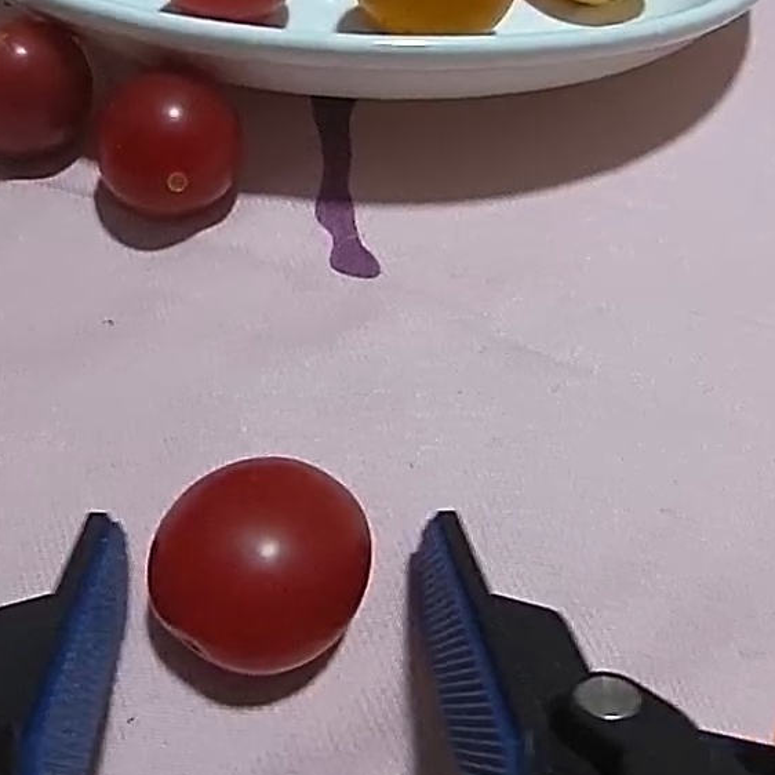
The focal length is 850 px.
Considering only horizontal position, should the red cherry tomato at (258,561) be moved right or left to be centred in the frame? right
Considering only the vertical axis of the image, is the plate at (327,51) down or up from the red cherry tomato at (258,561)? up
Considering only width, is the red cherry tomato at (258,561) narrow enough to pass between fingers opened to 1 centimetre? no
